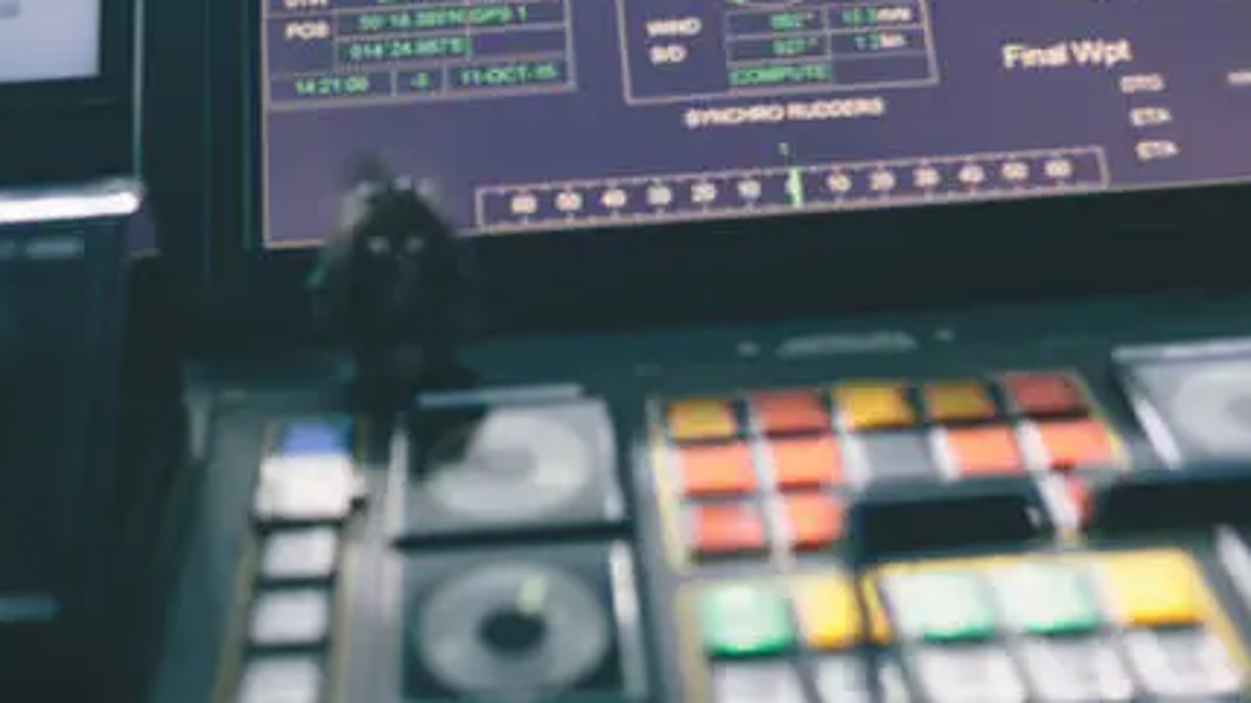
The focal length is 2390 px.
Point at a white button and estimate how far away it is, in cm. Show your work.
Pixel: (969, 681)
Opposite edges: (914, 672), (1025, 689)
Size in the image = sqrt((1025 - 914)**2 + (689 - 672)**2) = 112 px
Real size ~ 2.8 cm
Distance from the camera = focal length * real size / size in the image = 2390 * 2.8 / 112 = 59.8 cm
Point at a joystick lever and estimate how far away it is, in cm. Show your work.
Pixel: (395, 290)
Opposite edges: (380, 164), (403, 404)
Size in the image = sqrt((403 - 380)**2 + (404 - 164)**2) = 241 px
Real size ~ 7.3 cm
Distance from the camera = focal length * real size / size in the image = 2390 * 7.3 / 241 = 72.4 cm
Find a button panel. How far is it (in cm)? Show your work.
Pixel: (963, 637)
Opposite edges: (695, 660), (1226, 625)
Size in the image = sqrt((1226 - 695)**2 + (660 - 625)**2) = 532 px
Real size ~ 13.6 cm
Distance from the camera = focal length * real size / size in the image = 2390 * 13.6 / 532 = 61.1 cm
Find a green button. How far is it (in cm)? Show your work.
Pixel: (940, 605)
Opposite edges: (887, 593), (992, 616)
Size in the image = sqrt((992 - 887)**2 + (616 - 593)**2) = 107 px
Real size ~ 2.8 cm
Distance from the camera = focal length * real size / size in the image = 2390 * 2.8 / 107 = 62.5 cm
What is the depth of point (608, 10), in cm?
80.9
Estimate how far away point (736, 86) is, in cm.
79.6
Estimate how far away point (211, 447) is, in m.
0.717
